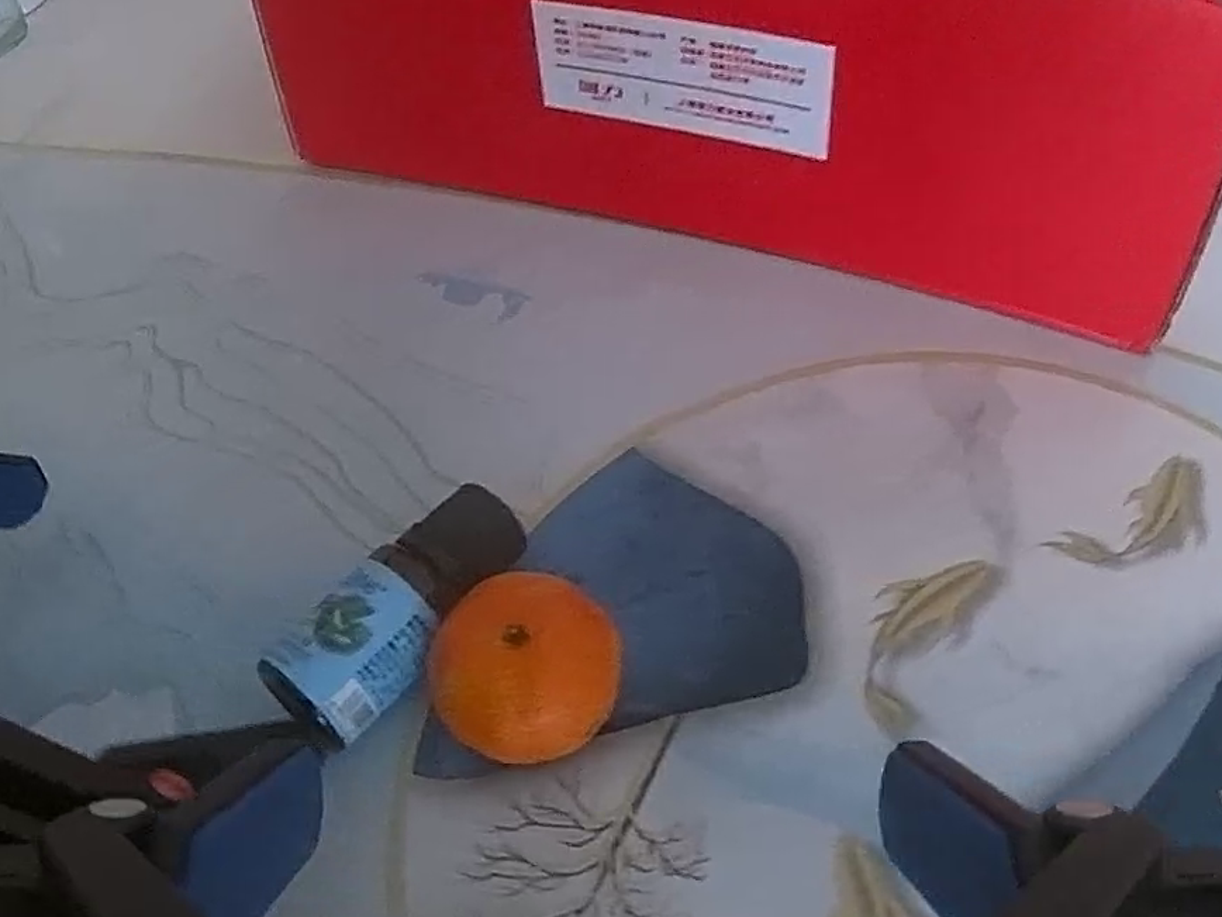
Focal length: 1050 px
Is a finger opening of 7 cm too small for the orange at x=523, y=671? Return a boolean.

False

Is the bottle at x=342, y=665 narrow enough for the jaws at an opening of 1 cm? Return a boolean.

False

